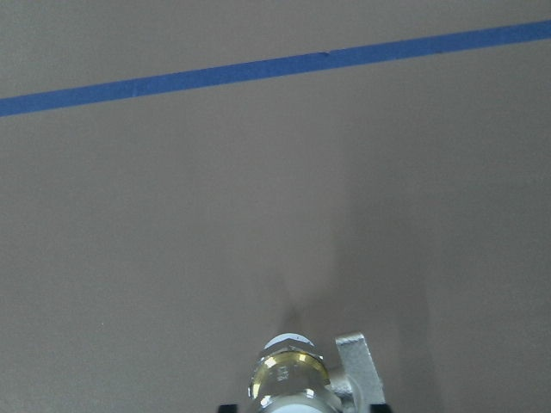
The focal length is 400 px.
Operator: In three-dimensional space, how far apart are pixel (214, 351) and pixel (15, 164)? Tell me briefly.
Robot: Just about 15.6 centimetres.
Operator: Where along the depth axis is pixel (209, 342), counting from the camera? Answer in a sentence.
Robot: Its depth is about 23.0 centimetres.
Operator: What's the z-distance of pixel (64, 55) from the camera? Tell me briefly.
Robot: About 22.4 centimetres from the camera.
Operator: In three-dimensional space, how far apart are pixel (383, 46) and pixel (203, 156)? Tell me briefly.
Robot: ~11.8 centimetres
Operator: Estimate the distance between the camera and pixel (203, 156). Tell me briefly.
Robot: 22.6 centimetres.
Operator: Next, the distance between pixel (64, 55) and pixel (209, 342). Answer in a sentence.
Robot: I get 18.2 centimetres.
